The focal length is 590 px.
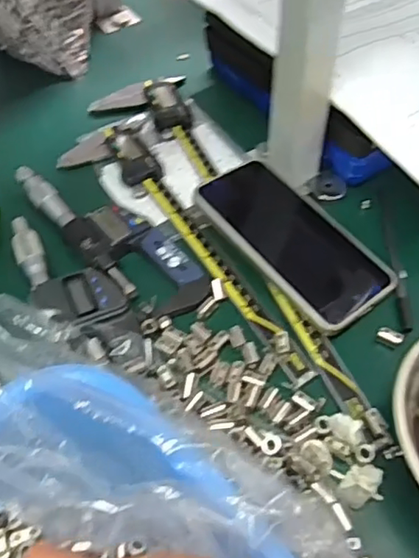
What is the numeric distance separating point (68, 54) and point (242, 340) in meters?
0.349

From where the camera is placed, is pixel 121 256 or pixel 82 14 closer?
pixel 121 256

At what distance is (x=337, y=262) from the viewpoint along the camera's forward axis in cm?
52.3

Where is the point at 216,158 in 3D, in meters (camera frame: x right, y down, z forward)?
(0.007, -0.103, 0.489)

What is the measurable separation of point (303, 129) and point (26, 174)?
223 millimetres

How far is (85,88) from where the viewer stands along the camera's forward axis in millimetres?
561

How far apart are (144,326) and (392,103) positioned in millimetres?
241

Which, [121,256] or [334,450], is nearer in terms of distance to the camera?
[334,450]

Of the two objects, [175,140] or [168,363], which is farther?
[175,140]

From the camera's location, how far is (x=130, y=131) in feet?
1.666

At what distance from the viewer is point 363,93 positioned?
1.380ft

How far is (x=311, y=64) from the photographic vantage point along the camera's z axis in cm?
37.1

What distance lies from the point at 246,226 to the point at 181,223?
0.096 meters

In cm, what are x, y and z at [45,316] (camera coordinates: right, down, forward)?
(-10.5, 2.3, 38.6)

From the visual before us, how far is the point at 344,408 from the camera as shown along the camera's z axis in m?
0.362

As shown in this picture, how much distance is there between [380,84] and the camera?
0.428m

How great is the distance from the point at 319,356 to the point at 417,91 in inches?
8.46

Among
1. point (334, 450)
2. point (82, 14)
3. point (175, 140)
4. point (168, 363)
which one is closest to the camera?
point (334, 450)

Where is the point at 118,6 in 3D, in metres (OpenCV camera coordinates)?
(-0.100, -0.301, 0.623)

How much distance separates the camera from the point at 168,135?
509mm

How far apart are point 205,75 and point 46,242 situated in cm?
23.8

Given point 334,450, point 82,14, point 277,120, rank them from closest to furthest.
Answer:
point 334,450 < point 277,120 < point 82,14

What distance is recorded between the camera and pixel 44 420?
30.1 cm
